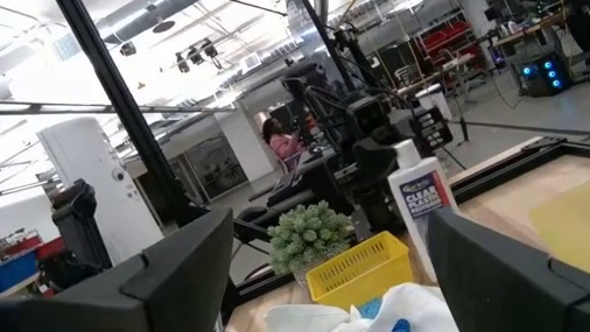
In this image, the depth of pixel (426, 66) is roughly 188.8 inches.
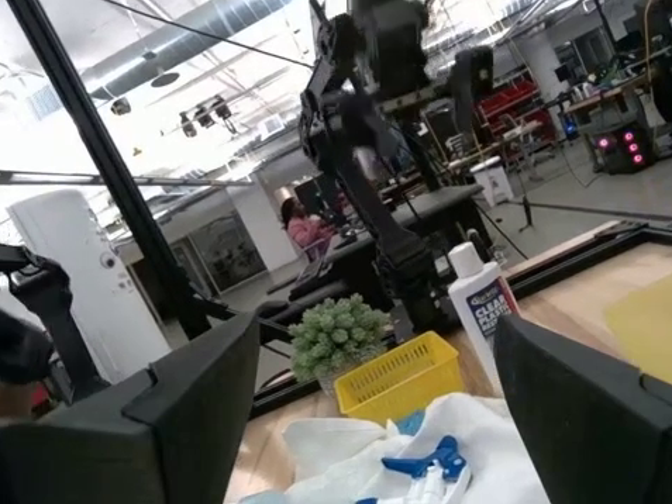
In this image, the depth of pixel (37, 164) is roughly 146.4 inches.
